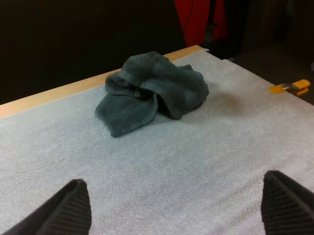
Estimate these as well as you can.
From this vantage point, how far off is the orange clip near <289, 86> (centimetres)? Roughly 81.6 centimeters.
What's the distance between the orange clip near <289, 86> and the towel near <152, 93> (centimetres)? About 38.5 centimeters.
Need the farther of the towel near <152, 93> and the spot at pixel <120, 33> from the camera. My answer is the spot at pixel <120, 33>.
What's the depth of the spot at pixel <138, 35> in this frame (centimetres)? About 114.7 centimeters from the camera.
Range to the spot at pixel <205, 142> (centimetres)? Close to 62.8 centimeters.
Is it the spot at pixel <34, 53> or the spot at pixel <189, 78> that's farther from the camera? The spot at pixel <34, 53> is deeper.
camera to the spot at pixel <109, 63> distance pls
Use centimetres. Roughly 110.8 centimeters from the viewpoint.
